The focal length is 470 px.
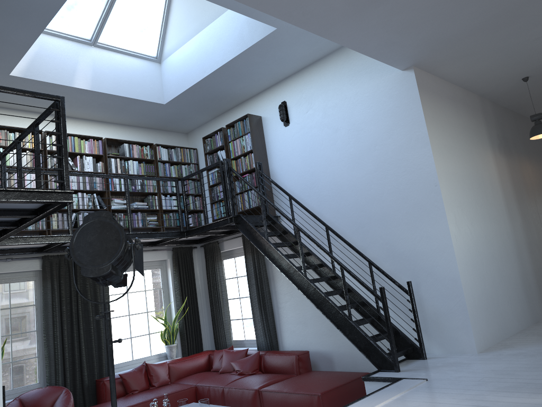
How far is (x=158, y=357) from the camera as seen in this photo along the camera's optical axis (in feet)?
24.7

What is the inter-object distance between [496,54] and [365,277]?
3154mm

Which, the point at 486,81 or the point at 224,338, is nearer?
the point at 486,81

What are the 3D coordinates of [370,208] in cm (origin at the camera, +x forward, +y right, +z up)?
(595, 126, -30)

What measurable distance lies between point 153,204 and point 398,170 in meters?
4.05

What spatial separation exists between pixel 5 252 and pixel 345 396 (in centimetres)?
468

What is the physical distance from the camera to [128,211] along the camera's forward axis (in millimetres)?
6615

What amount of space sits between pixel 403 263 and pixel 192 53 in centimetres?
417

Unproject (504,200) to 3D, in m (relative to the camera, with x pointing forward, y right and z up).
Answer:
(6.68, 3.33, -0.23)

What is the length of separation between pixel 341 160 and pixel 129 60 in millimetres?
3558

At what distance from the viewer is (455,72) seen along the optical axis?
19.7ft

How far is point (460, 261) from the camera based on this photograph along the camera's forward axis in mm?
5204

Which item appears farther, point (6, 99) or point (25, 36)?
point (6, 99)

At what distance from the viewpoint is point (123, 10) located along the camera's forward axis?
6579mm

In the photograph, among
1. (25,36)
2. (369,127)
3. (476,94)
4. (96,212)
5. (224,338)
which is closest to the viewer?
(96,212)

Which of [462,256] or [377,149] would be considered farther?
[377,149]

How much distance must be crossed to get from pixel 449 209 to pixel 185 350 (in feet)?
15.6

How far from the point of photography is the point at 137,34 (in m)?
6.98

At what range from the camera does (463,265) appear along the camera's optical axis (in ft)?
17.2

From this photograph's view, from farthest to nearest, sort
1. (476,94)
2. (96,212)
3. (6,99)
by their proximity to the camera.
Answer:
(476,94)
(6,99)
(96,212)

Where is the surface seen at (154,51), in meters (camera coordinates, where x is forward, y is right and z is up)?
(7.36, -1.82, 2.08)

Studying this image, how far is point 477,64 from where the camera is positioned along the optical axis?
5.86 meters

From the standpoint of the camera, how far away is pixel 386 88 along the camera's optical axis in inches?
231
